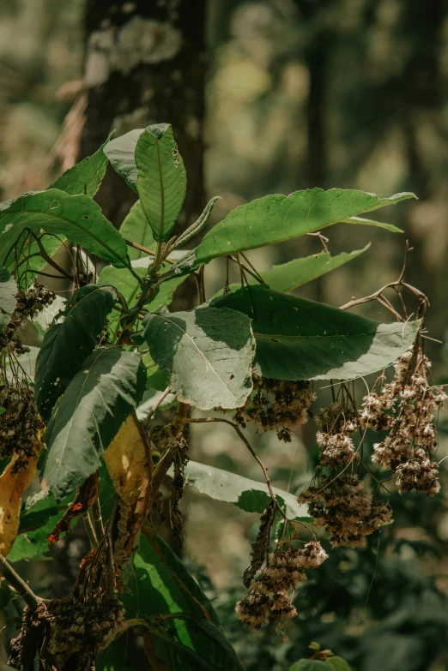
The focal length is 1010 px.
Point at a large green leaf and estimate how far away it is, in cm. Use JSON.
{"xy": [287, 219], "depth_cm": 74.7}
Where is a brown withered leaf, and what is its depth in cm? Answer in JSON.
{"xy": [130, 483], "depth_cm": 72.9}
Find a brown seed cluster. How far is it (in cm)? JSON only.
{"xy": [406, 424], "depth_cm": 75.4}
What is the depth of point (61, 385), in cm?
70.2
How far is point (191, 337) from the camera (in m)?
0.719
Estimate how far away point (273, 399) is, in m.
0.779
